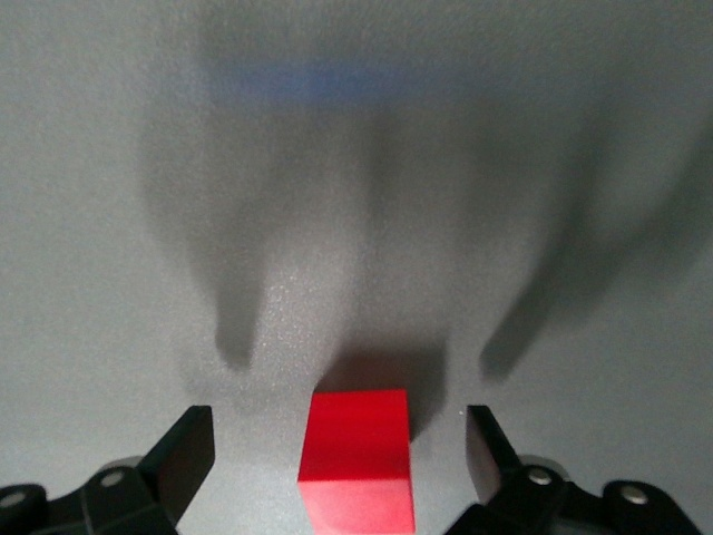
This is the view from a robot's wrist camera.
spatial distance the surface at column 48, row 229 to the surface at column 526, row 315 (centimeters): 15.0
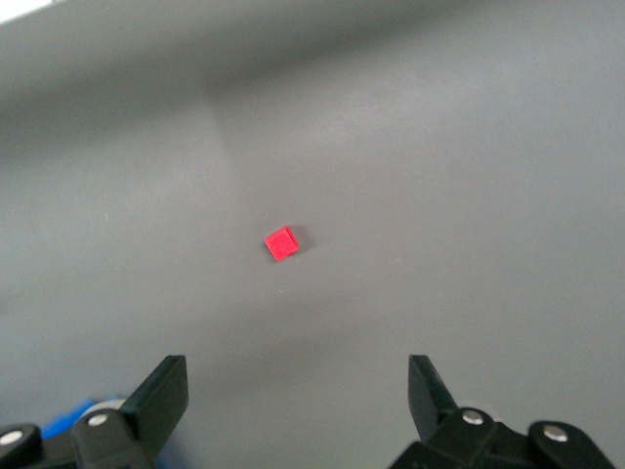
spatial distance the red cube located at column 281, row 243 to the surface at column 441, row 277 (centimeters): 25.6
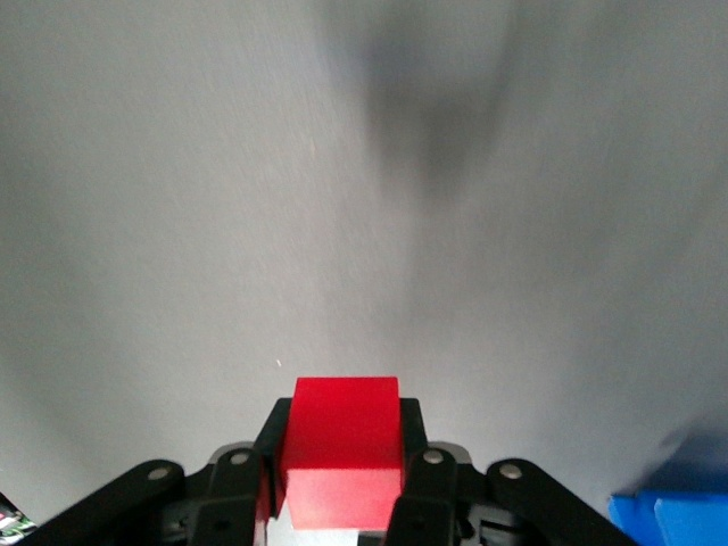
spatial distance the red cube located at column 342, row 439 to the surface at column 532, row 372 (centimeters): 19.3
